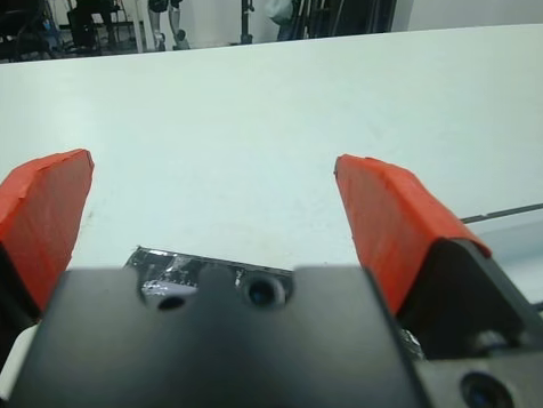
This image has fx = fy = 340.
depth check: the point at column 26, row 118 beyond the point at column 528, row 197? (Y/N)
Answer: Y
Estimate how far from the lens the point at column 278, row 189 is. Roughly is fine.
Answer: 0.24 metres
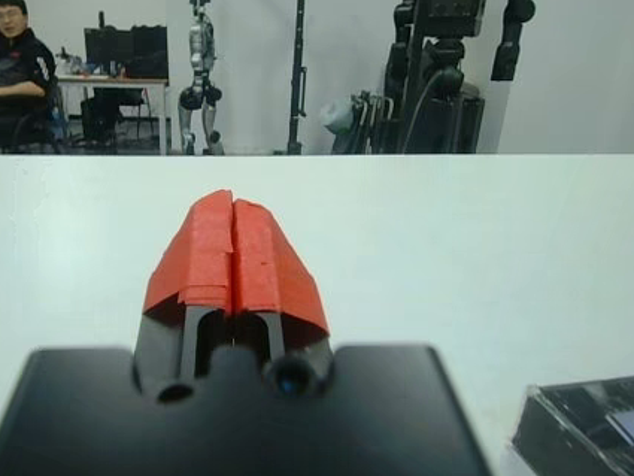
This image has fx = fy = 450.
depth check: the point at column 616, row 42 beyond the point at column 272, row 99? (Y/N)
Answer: N
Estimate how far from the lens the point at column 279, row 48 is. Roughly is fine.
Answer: 2.64 metres
